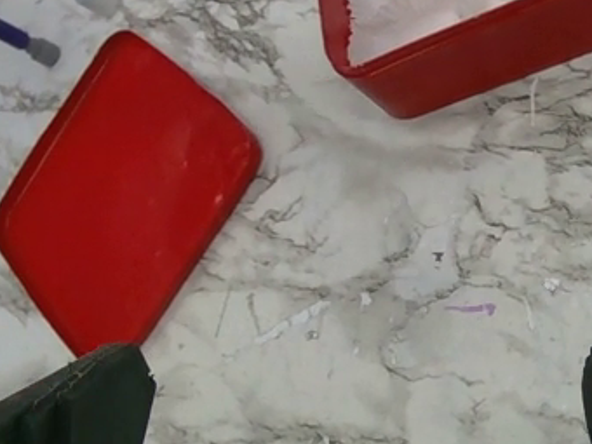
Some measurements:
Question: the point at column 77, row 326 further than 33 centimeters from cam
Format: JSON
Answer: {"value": true}

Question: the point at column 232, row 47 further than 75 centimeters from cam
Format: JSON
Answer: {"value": false}

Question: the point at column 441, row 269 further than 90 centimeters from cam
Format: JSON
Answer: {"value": false}

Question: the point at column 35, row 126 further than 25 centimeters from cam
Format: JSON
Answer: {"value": true}

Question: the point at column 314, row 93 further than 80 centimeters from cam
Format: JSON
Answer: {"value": false}

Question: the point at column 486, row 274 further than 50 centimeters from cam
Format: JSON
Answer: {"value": false}

